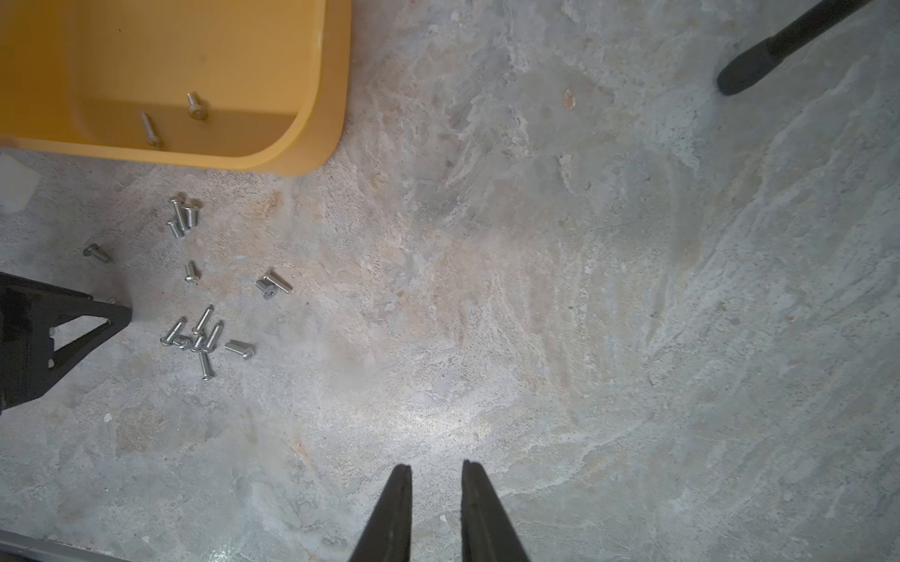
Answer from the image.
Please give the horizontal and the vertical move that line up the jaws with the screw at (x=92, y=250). Correction is 0.285 m left and 0.005 m up.
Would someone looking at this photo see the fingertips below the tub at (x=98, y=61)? Yes.
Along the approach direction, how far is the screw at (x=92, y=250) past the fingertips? 0.183 m.
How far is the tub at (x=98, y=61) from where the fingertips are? The tub at (x=98, y=61) is 0.368 m away.
